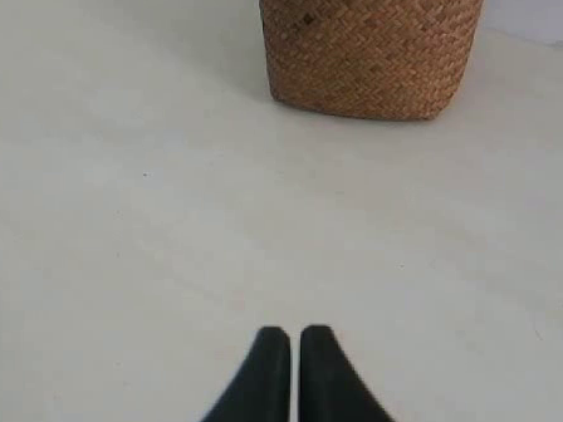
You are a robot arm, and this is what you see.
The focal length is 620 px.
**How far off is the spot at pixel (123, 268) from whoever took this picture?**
47.0cm

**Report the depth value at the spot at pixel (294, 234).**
48.4cm

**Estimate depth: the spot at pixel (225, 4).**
77.6cm

